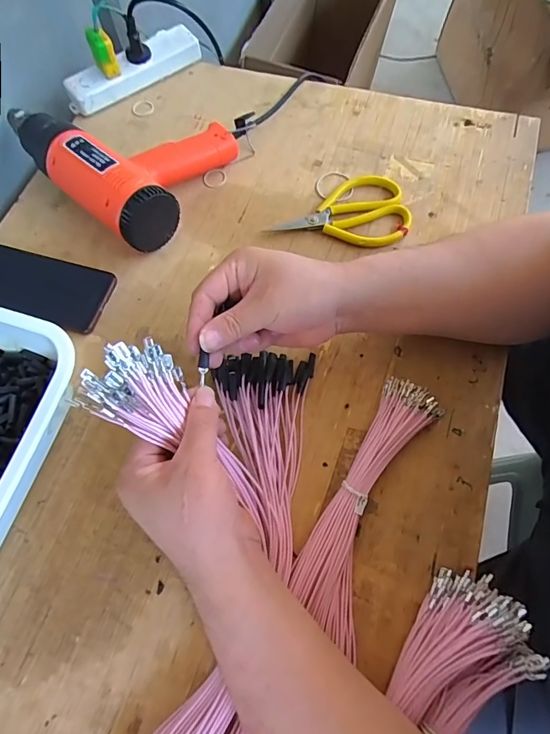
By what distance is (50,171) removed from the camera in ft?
1.523

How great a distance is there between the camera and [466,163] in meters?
0.521

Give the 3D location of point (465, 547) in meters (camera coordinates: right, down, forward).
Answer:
(0.161, 0.152, 0.349)

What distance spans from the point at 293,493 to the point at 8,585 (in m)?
0.255

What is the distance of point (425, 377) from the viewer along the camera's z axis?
416 mm

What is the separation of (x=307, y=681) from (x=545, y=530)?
1.127ft

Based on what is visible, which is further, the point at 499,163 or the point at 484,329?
the point at 499,163

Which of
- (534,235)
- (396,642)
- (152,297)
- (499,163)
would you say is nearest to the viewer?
(396,642)

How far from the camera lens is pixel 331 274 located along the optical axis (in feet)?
1.098

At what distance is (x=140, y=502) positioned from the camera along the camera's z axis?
0.908ft

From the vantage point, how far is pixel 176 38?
1.927 feet

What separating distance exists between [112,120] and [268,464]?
19.82 inches

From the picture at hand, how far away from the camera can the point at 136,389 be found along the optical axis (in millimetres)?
283

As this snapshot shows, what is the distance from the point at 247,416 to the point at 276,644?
0.182m

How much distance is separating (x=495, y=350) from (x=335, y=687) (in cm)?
32.2

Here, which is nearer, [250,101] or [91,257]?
[91,257]

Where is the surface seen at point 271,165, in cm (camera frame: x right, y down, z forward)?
(-0.4, -25.2, 52.5)

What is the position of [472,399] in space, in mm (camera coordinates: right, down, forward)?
(191, 32, 403)

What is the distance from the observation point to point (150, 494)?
0.273 m

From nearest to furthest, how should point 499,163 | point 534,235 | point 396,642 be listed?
point 396,642
point 534,235
point 499,163

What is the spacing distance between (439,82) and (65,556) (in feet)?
6.368

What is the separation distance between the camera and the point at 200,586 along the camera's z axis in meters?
0.257

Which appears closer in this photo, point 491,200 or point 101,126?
point 491,200
